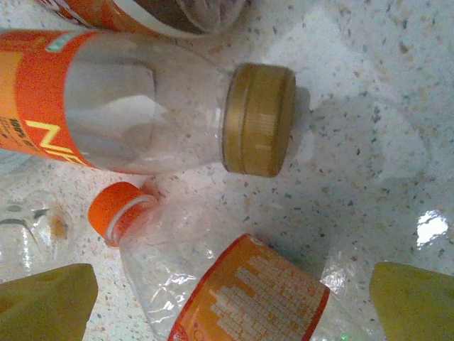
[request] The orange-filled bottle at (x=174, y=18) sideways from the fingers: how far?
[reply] left 19 mm
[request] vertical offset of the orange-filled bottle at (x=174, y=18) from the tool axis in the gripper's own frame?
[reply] up 78 mm
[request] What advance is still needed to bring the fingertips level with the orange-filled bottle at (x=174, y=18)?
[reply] 31 mm
